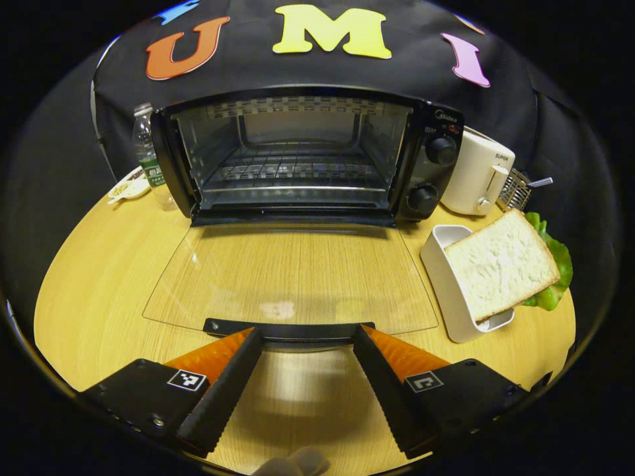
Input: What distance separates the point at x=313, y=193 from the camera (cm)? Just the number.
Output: 25.3
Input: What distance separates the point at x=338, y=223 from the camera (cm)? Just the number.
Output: 25.3
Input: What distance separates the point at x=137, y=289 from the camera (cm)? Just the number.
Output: 18.6
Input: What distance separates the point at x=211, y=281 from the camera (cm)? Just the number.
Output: 20.6
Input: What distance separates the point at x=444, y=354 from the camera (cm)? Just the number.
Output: 14.9
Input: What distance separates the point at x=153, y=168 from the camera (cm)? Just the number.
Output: 22.4
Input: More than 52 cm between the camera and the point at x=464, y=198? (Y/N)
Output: N
